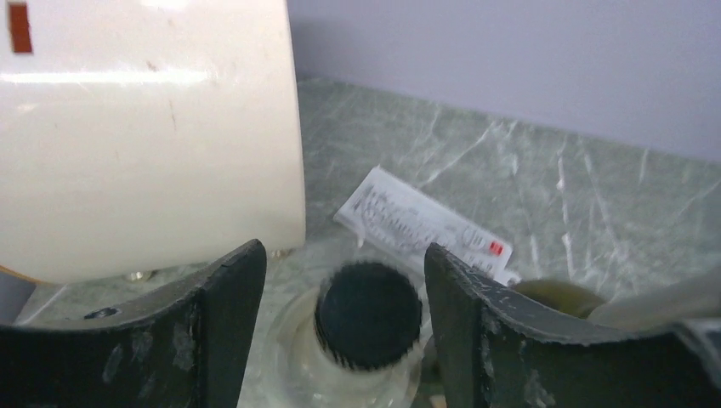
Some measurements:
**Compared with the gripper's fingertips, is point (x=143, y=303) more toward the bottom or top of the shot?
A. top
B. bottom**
B

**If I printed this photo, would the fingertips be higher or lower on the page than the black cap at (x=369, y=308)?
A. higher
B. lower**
A

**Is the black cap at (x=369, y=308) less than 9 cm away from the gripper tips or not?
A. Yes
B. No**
A

